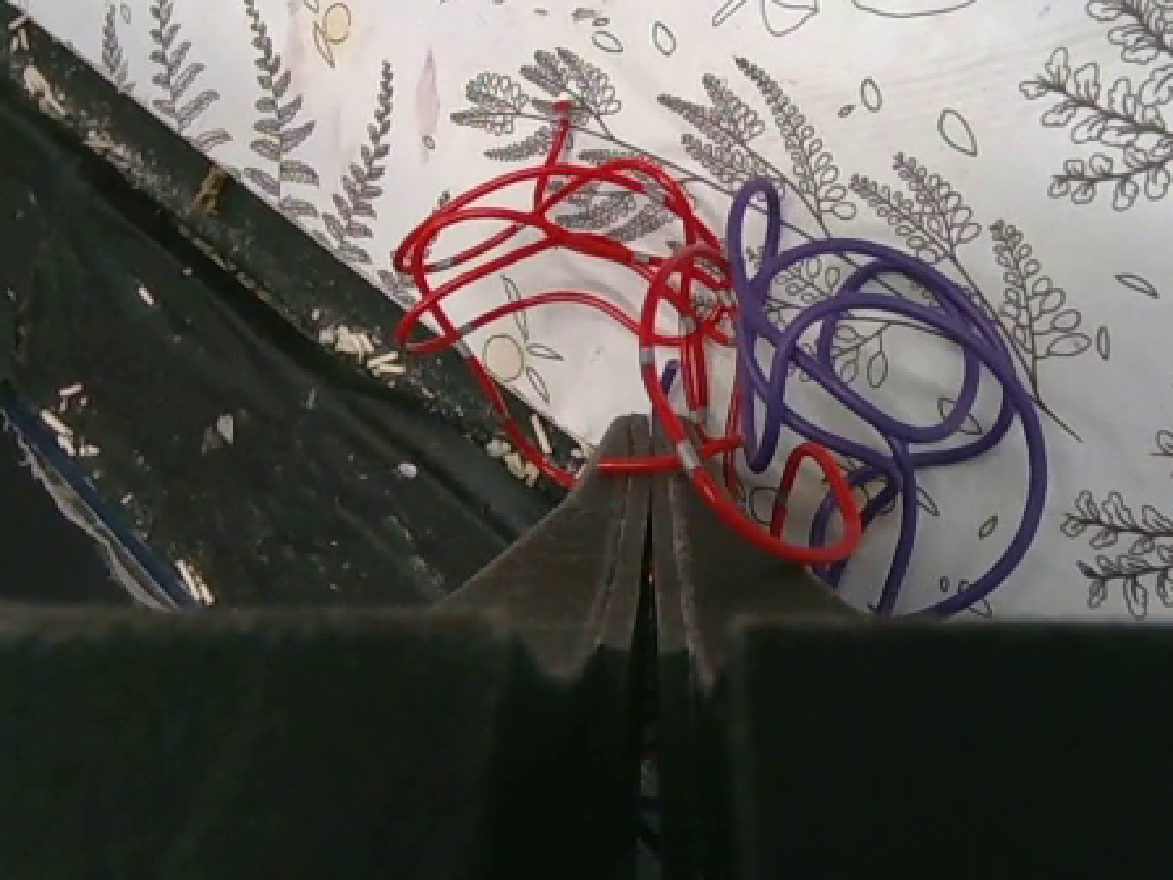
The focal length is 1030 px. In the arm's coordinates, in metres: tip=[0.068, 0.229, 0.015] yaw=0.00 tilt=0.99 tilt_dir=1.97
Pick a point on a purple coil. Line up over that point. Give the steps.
Purple coil: pixel (956, 318)
Spot straight below the gripper: (678, 437)
Error right in the image ≈ 0.042 m
Error up in the image ≈ 0.018 m
Image right, in the arm's axes = (cos(yaw), sin(yaw)) = (cos(0.00), sin(0.00)) = (1.000, 0.000)
Image up, in the arm's axes = (-sin(yaw), cos(yaw)) = (0.000, 1.000)
Move = error right × image right + error up × image up = 0.042 × (1.000, 0.000) + 0.018 × (0.000, 1.000) = (0.042, 0.018) m
Target = tip + move = (0.068, 0.229) + (0.042, 0.018) = (0.110, 0.247) m
Length of the move = √(0.042² + 0.018²) = 0.046 m
Lined up already (within 0.02 m)? 0.046 ≥ 0.02, so no
